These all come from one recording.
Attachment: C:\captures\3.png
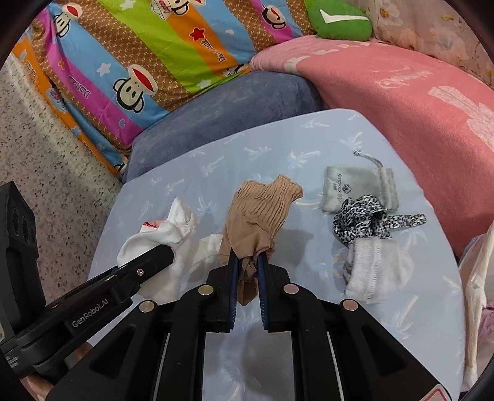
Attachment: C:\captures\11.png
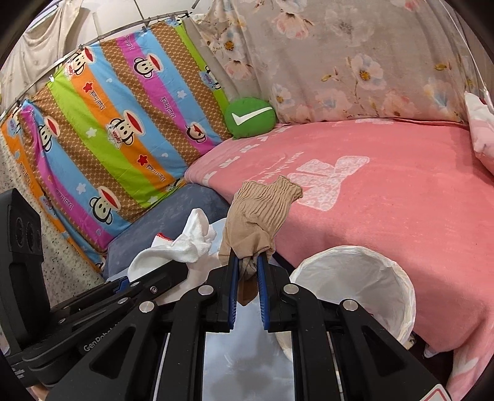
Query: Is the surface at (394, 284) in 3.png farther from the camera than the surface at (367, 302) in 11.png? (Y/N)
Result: N
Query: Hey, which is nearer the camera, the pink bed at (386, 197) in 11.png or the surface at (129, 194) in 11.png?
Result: pink bed at (386, 197) in 11.png
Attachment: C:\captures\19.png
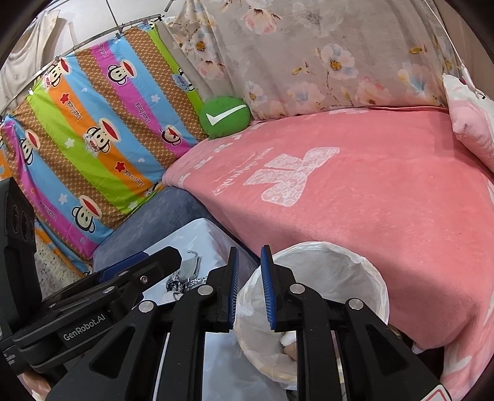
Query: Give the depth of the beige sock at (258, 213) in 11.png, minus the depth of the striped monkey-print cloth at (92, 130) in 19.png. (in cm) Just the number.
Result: -60.1
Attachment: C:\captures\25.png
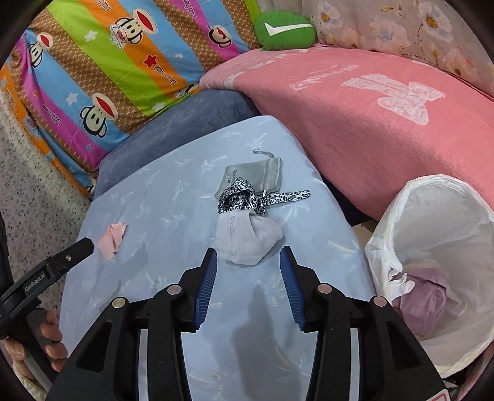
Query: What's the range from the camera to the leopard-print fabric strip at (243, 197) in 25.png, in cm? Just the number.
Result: 23.8
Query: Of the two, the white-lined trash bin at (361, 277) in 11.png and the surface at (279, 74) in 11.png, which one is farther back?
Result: surface at (279, 74) in 11.png
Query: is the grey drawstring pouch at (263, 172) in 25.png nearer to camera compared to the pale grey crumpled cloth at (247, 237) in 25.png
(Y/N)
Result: N
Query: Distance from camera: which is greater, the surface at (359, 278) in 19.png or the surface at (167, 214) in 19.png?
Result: surface at (167, 214) in 19.png
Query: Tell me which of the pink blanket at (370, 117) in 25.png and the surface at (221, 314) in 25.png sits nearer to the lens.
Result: surface at (221, 314) in 25.png
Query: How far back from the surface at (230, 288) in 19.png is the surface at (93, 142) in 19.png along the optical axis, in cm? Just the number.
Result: 68.0
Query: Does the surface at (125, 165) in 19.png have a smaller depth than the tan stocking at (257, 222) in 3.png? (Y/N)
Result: N
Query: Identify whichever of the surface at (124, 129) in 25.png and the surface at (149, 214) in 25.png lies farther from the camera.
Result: surface at (124, 129) in 25.png
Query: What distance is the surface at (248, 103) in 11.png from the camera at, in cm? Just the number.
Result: 118.8
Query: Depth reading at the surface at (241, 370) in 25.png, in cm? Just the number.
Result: 13.8
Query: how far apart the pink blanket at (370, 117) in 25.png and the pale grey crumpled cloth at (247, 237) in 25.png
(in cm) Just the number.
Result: 28.4
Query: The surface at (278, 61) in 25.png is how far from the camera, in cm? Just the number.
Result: 58.8
